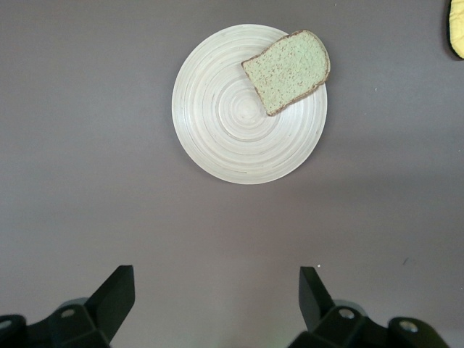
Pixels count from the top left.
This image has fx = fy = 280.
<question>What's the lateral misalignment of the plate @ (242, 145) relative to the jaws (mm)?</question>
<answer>right: 26 millimeters</answer>
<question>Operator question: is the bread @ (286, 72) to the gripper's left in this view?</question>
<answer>no</answer>
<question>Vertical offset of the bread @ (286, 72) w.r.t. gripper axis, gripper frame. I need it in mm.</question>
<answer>up: 222 millimeters</answer>
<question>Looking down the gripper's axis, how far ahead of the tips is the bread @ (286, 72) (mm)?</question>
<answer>373 millimeters</answer>
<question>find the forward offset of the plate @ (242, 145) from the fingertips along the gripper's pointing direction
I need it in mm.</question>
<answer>428 millimeters</answer>
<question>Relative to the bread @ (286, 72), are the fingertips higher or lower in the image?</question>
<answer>lower</answer>
